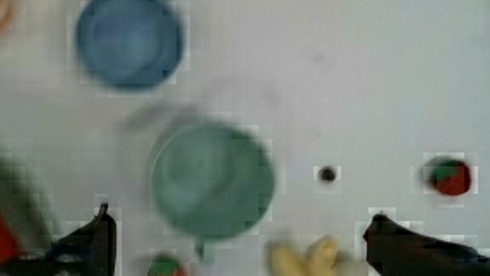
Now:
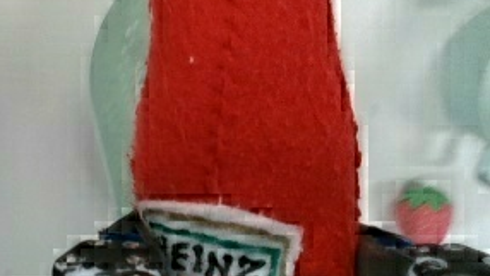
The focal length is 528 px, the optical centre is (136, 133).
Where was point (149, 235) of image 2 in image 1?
on the gripper
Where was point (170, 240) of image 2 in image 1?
moved
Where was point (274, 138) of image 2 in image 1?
out of view
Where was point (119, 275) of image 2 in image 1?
on the gripper
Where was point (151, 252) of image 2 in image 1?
on the gripper
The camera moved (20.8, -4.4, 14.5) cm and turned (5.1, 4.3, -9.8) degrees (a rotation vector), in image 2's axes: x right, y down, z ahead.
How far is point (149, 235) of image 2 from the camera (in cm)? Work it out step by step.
Same point in image 1: it moves with the camera, so can't triangulate
Estimated depth ≈ 13.6 cm
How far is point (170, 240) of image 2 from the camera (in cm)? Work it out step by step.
Same point in image 1: it moved, so can't triangulate
Estimated depth ≈ 13.3 cm
